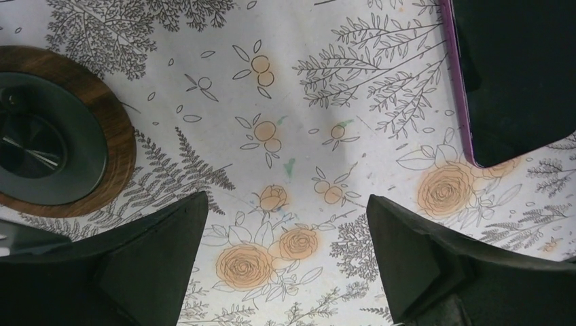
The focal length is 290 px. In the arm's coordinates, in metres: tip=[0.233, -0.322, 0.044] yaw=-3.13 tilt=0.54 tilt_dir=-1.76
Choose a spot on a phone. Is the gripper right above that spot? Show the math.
Phone: pixel (511, 39)
Where the gripper would land: (279, 177)
Error right in the picture ≈ 0.124 m
Error up in the picture ≈ 0.080 m
Picture right, in the arm's axes = (cos(yaw), sin(yaw)) = (cos(-3.13), sin(-3.13)) = (-1.000, -0.012)
Picture up, in the arm's axes = (-sin(yaw), cos(yaw)) = (0.012, -1.000)
Move = error right · picture right + error up · picture up = 0.124 · (-1.000, -0.012) + 0.080 · (0.012, -1.000) = (-0.123, -0.081) m
New position = tip + move = (0.233, -0.322) + (-0.123, -0.081) = (0.110, -0.403) m
Distance to move = √((-0.123)² + (-0.081)²) = 0.147 m
Lined up (within 0.02 m)? 0.147 ≥ 0.02, so no
